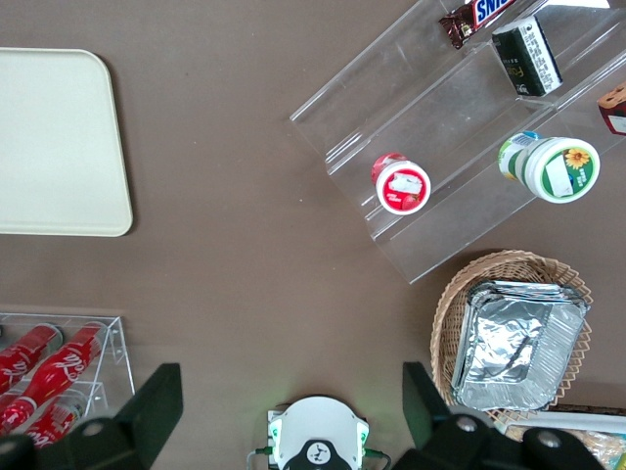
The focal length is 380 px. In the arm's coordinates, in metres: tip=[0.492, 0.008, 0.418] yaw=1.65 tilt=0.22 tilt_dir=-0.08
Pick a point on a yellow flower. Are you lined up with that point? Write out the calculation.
Yellow flower: pixel (577, 157)
Going straight down, the gripper lands at: (321, 173)
Error right in the image ≈ 0.219 m
Error up in the image ≈ 0.055 m
Image right, in the arm's axes = (cos(yaw), sin(yaw)) = (cos(1.65), sin(1.65)) = (-0.079, 0.997)
Image up, in the arm's axes = (-sin(yaw), cos(yaw)) = (-0.997, -0.079)
Move = error right * image right + error up * image up = 0.219 * (-0.079, 0.997) + 0.055 * (-0.997, -0.079) = (-0.072, 0.214) m
Goal = tip + move = (0.492, 0.008) + (-0.072, 0.214) = (0.420, 0.222) m
Length of the move = sqrt((-0.072)^2 + 0.214^2) = 0.226 m
Lined up (within 0.02 m)? 0.226 >= 0.02, so no
